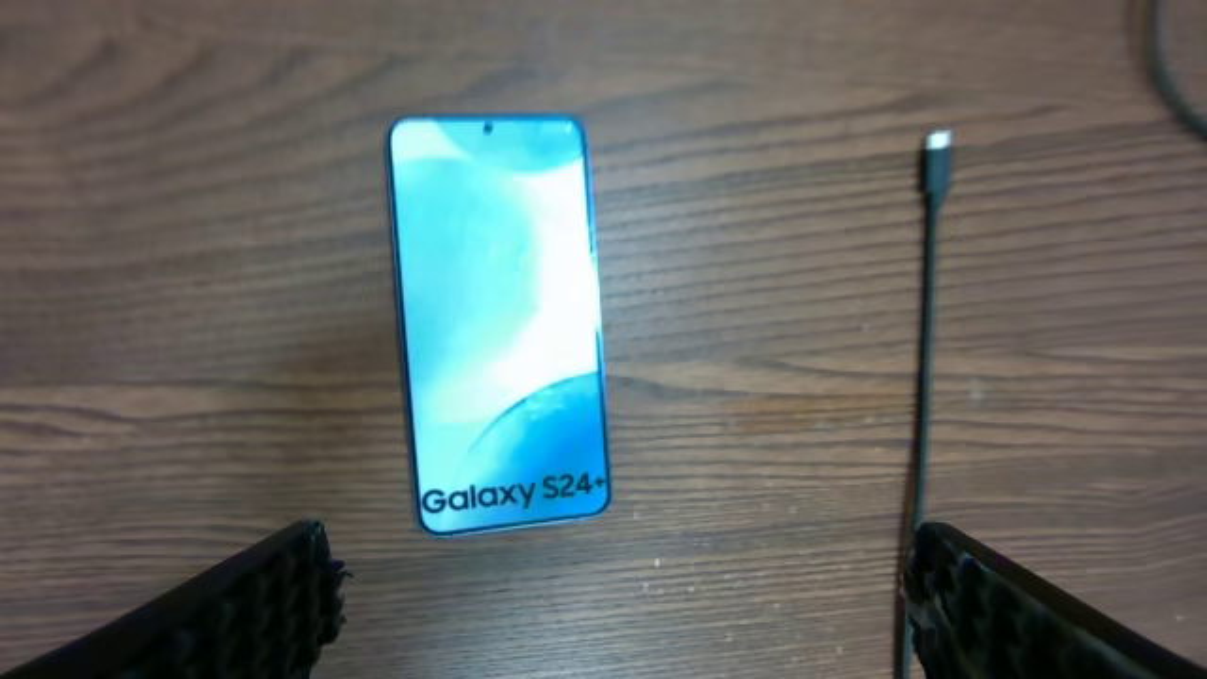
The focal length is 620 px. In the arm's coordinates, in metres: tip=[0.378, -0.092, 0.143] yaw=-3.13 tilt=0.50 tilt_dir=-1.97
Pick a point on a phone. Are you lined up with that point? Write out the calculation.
Phone: at (496, 280)
Spot straight below the gripper: (521, 427)
Offset right in the image: about -0.009 m
Offset up in the image: about 0.056 m
Image right, in the arm's axes = (cos(yaw), sin(yaw)) = (cos(-3.13), sin(-3.13)) = (-1.000, -0.012)
Image up, in the arm's axes = (-sin(yaw), cos(yaw)) = (0.012, -1.000)
Move = offset right * image right + offset up * image up = -0.009 * (-1.000, -0.012) + 0.056 * (0.012, -1.000) = (0.010, -0.056) m
New position = tip + move = (0.378, -0.092) + (0.010, -0.056) = (0.388, -0.148) m
Length of the move = sqrt(0.010^2 + (-0.056)^2) = 0.057 m
Lined up (within 0.02 m)? 0.057 >= 0.02, so no
